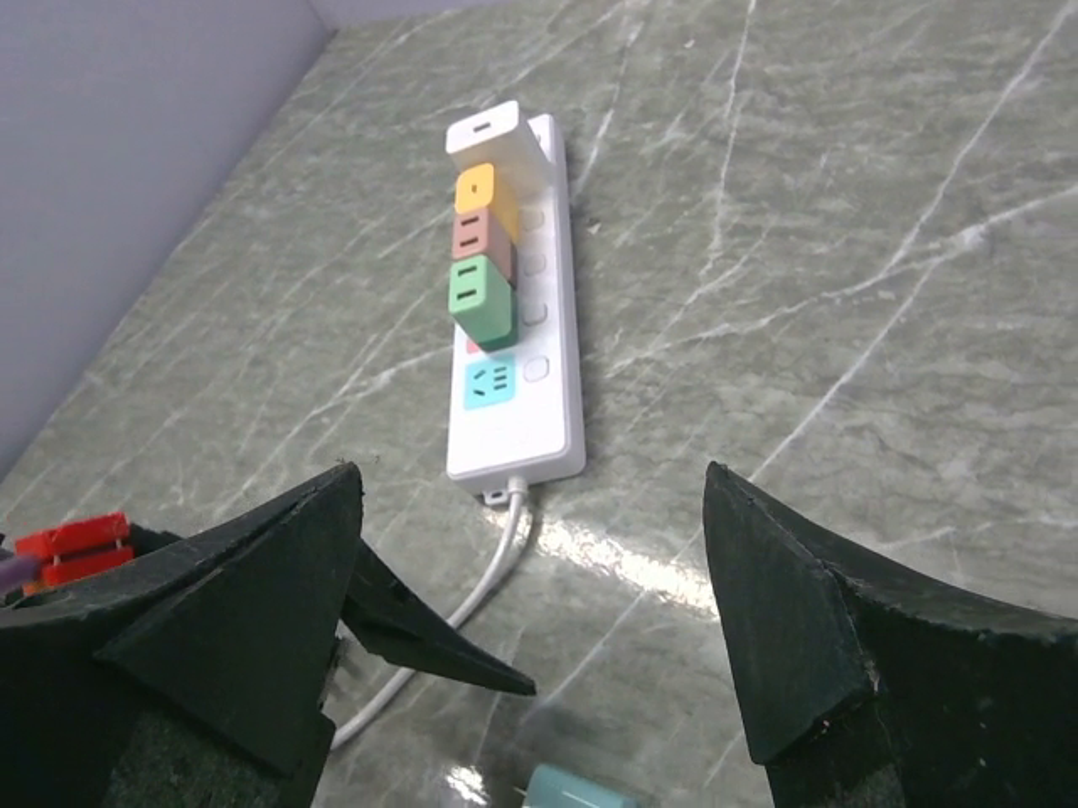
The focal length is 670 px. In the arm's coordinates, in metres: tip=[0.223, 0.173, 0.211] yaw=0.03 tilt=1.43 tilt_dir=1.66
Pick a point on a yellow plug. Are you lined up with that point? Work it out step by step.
Yellow plug: pixel (480, 189)
Spot straight below the gripper: (722, 648)
Gap right in the image: about -0.105 m
Gap up in the image: about 0.281 m
Image right, in the arm's axes = (cos(yaw), sin(yaw)) = (cos(0.03), sin(0.03)) = (1.000, 0.030)
Image up, in the arm's axes = (-sin(yaw), cos(yaw)) = (-0.030, 1.000)
Move = gap right * image right + gap up * image up = -0.105 * (1.000, 0.030) + 0.281 * (-0.030, 1.000) = (-0.113, 0.278) m
Goal = tip + move = (0.223, 0.173) + (-0.113, 0.278) = (0.110, 0.451) m
Length of the move = sqrt((-0.113)^2 + 0.278^2) = 0.300 m
Lined up (within 0.02 m)? 0.300 >= 0.02, so no
